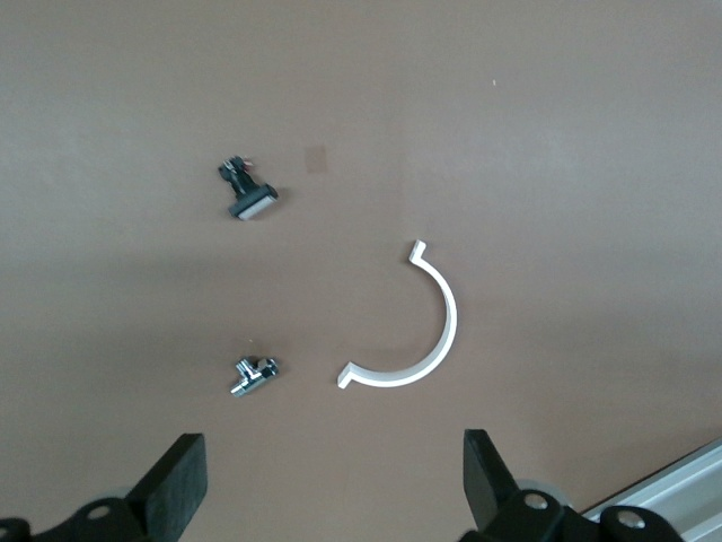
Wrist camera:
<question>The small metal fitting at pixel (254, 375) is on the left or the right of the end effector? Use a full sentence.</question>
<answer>To bring the tool in line with the small metal fitting at pixel (254, 375), nudge it left.</answer>
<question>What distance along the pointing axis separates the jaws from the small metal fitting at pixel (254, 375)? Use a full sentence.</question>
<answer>Projected onto the approach axis, the distance from the fingertips to the small metal fitting at pixel (254, 375) comes to 33.7 cm.</answer>
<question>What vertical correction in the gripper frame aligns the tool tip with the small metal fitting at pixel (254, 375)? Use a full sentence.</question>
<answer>The gripper's vertical error to the small metal fitting at pixel (254, 375), expressed in its own frame, is 8.3 cm down.</answer>
